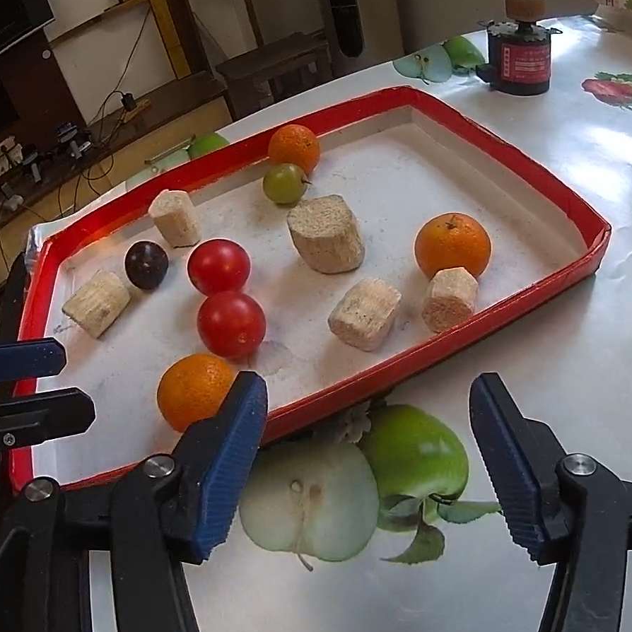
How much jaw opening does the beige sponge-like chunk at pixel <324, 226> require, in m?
approximately 0.033 m

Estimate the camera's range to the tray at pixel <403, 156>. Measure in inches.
approximately 11.5 in

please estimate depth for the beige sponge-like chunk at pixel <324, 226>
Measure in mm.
approximately 211 mm

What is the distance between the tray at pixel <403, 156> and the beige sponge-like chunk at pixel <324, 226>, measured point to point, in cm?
approximately 10.9 cm

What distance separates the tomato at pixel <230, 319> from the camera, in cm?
approximately 18.1 cm

